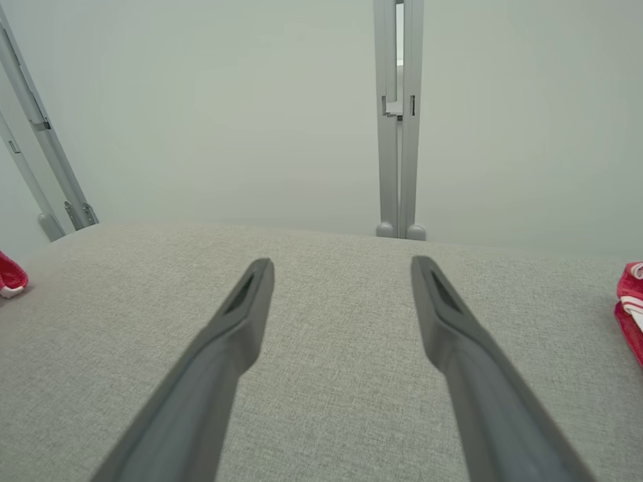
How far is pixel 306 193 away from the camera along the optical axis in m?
0.799

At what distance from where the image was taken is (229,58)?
0.705m

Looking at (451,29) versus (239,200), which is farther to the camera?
(239,200)

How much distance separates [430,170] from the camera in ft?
2.193

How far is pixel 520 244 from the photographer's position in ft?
2.200

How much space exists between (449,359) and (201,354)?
0.183 feet

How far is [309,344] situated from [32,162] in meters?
1.144

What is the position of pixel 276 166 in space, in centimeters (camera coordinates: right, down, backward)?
(-10.4, -17.0, -79.3)

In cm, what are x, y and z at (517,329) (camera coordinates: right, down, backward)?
(16.4, 7.4, -28.4)

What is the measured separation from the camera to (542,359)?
0.838 feet

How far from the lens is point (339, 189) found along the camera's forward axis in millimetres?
763

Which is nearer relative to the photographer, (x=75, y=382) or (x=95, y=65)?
(x=75, y=382)

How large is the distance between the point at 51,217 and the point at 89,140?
0.292 metres

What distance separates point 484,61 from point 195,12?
561 millimetres

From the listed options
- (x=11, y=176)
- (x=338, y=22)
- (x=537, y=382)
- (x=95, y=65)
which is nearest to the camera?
(x=537, y=382)

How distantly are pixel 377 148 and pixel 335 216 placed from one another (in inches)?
7.51

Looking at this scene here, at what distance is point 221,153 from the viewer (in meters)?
0.832

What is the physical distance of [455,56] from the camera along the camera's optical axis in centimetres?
55.8

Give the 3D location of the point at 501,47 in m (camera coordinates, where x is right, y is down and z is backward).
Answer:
(0.284, -0.306, -0.528)

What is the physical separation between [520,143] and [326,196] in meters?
0.394

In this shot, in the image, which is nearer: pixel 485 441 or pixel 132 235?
pixel 485 441

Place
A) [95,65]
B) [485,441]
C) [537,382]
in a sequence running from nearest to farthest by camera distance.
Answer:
[485,441]
[537,382]
[95,65]

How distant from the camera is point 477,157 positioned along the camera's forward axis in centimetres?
62.3
